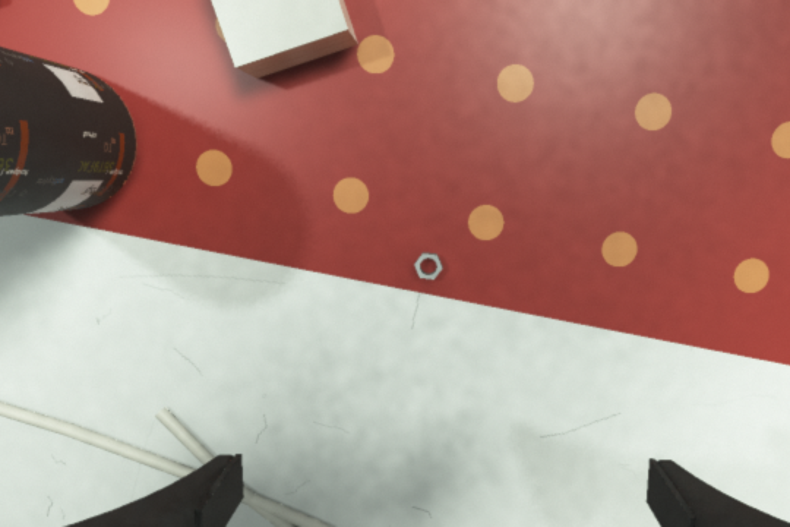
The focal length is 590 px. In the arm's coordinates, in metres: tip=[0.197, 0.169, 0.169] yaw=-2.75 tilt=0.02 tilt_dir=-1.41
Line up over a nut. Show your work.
Nut: at (424, 274)
Going straight down, the gripper lands at: (445, 326)
Offset right in the picture ≈ -0.008 m
Offset up in the picture ≈ 0.023 m
Picture right, in the arm's axes = (cos(yaw), sin(yaw)) = (cos(-2.75), sin(-2.75)) = (-0.924, -0.382)
Picture up, in the arm's axes = (-sin(yaw), cos(yaw)) = (0.382, -0.924)
Move = offset right · picture right + offset up · picture up = -0.008 · (-0.924, -0.382) + 0.023 · (0.382, -0.924) = (0.016, -0.018) m
Target = tip + move = (0.197, 0.169) + (0.016, -0.018) = (0.213, 0.151) m
Length of the move = √(0.016² + (-0.018)²) = 0.024 m
Already lined up (within 0.02 m)? 0.024 ≥ 0.02, so no
